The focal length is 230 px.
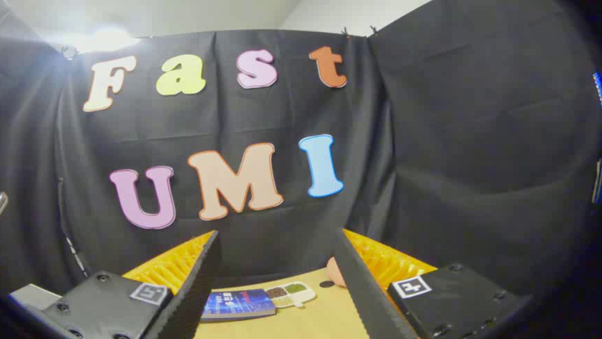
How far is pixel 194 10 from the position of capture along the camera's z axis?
1.905 m

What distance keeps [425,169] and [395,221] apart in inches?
12.72

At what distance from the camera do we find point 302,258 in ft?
3.134

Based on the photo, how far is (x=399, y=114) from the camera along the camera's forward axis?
0.976 metres

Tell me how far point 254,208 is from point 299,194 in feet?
0.668

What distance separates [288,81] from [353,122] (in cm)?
38.5

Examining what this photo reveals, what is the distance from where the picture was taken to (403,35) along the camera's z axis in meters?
0.852

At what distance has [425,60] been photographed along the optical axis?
780 mm

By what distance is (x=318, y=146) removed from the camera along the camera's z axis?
101.1cm

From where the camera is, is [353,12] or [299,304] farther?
[353,12]

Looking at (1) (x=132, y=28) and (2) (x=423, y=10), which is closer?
(2) (x=423, y=10)

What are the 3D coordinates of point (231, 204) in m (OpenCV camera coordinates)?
(-0.280, 0.169, 0.893)

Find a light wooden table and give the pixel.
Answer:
[302,333]

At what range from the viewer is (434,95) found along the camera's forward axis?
0.788m

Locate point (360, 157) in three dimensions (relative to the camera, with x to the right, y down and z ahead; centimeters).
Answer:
(27.1, -6.0, 101.9)

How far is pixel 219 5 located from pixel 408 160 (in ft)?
9.426

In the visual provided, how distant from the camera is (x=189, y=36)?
0.892m

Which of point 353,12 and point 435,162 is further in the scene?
point 353,12
